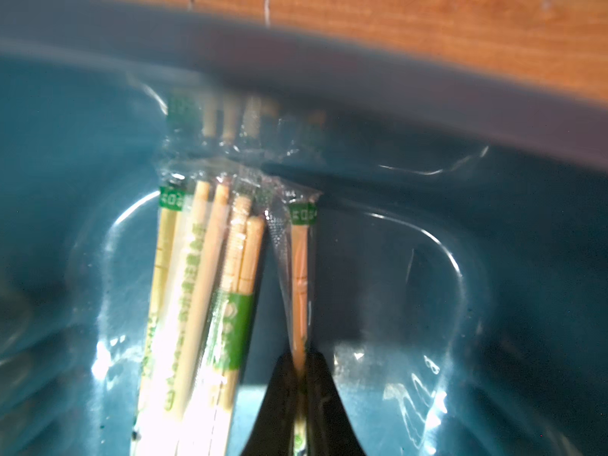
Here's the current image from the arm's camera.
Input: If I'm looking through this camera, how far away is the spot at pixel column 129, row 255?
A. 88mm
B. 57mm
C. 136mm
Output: A
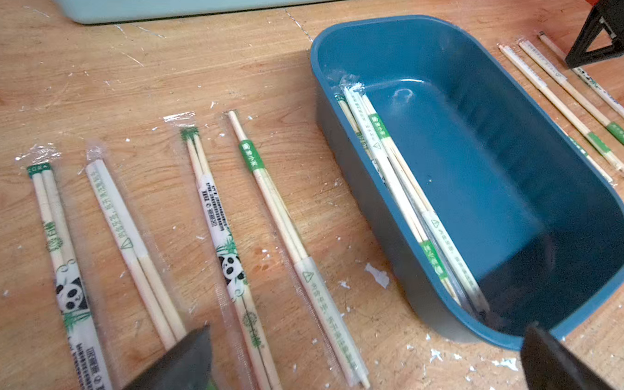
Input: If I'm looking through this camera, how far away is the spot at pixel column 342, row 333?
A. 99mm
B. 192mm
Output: B
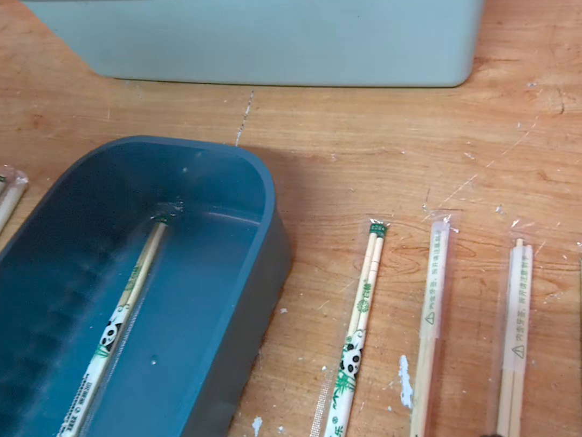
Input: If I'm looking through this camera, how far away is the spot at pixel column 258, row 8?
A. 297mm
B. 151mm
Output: A
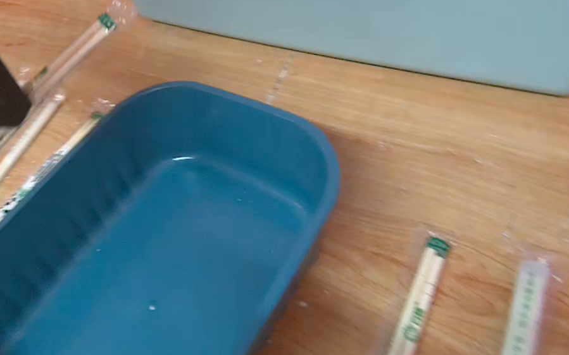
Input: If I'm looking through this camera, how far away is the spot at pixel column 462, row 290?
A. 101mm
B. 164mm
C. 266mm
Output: C
